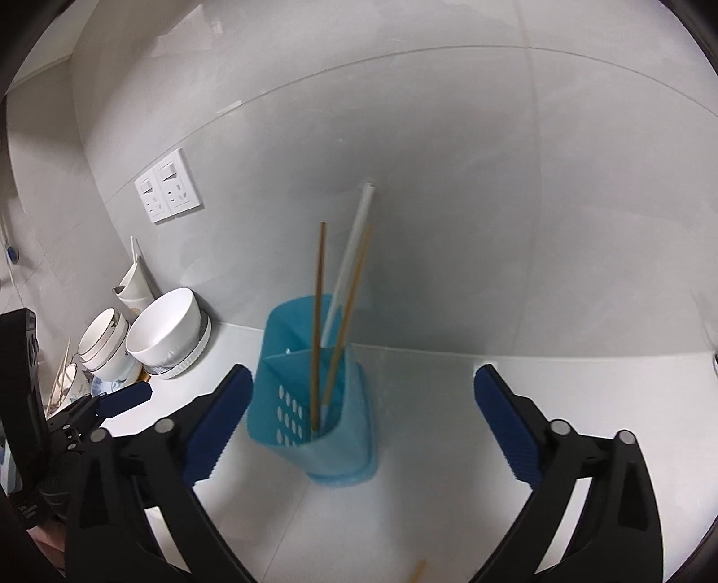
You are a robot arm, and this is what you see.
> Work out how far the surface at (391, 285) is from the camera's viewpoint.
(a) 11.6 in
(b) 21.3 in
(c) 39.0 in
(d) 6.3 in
(a) 11.6 in
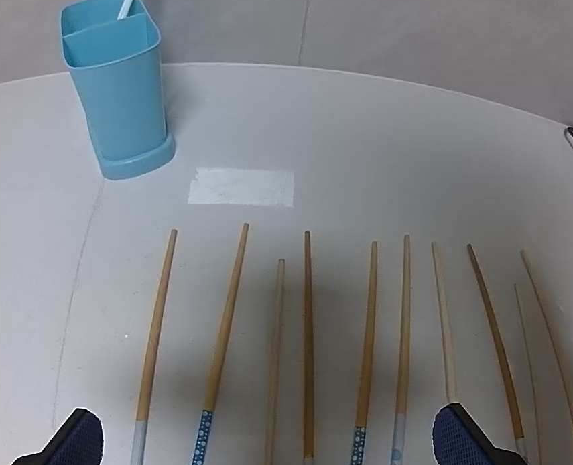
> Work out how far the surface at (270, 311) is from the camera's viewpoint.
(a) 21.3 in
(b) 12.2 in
(b) 12.2 in
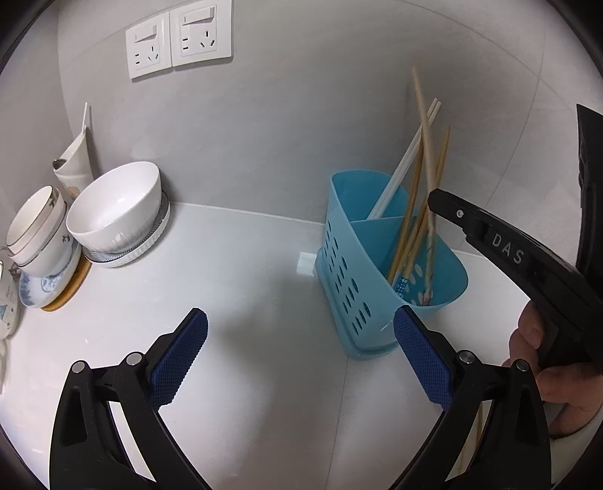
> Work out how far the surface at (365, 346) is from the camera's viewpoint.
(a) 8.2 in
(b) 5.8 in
(a) 8.2 in
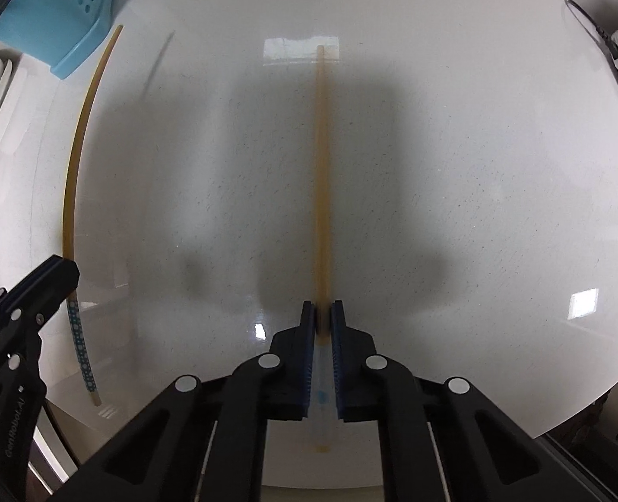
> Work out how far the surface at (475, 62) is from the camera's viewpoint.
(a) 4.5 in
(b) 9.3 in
(a) 4.5 in
